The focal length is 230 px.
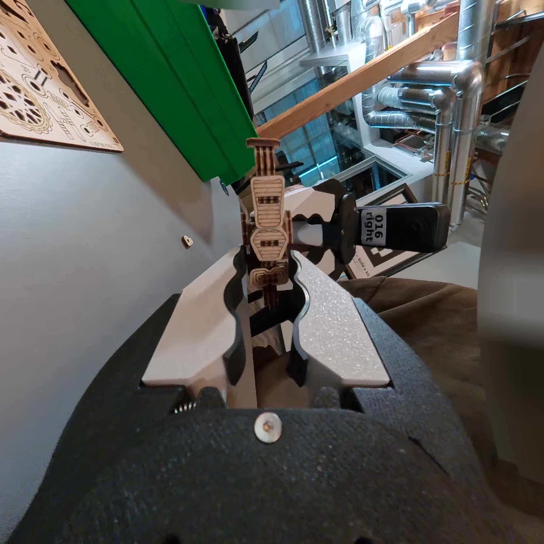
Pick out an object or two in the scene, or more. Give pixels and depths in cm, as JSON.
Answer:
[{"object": "model", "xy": [267, 229], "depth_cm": 11.6}]

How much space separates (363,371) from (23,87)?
0.687ft

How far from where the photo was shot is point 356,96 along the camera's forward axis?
3.470 metres

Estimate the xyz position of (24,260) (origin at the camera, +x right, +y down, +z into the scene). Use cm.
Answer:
(-9.8, -0.5, 9.0)

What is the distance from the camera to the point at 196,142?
298mm

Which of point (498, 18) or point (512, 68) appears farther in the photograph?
point (512, 68)

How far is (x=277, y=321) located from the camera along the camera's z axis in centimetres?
43.1

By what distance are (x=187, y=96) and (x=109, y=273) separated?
24.2 cm

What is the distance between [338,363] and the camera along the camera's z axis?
68mm

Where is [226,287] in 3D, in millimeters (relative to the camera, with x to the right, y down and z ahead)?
(-20, 7, 97)

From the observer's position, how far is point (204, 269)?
0.766 feet

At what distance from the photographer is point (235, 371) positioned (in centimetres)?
7.4

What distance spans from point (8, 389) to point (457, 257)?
10.959ft

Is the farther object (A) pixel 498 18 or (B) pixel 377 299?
(A) pixel 498 18

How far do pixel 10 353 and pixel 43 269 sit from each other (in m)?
0.035

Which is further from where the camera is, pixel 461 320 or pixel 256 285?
pixel 461 320

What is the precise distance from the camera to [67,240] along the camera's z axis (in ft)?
0.360

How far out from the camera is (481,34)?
1.815 metres
